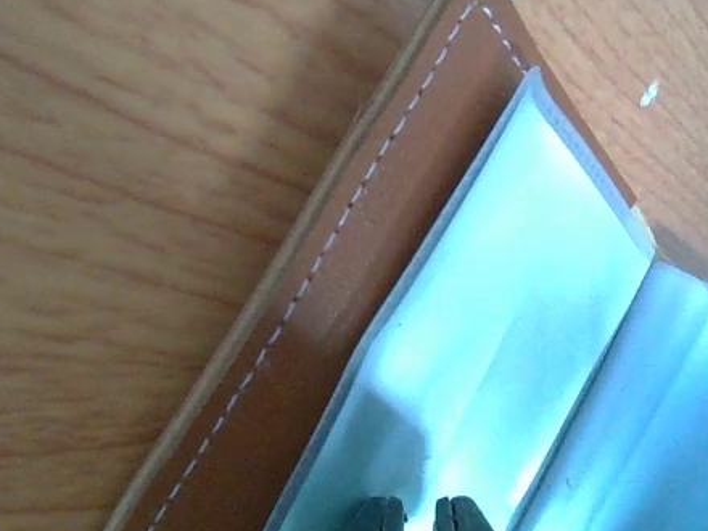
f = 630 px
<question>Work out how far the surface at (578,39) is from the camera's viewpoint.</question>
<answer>10.1 centimeters</answer>
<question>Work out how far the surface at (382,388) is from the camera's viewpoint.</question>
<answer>9.0 centimeters</answer>
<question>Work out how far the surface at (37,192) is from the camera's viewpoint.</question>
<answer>6.1 centimeters</answer>
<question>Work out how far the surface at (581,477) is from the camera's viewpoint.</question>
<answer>11.7 centimeters</answer>
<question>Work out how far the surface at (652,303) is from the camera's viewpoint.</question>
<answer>11.9 centimeters</answer>
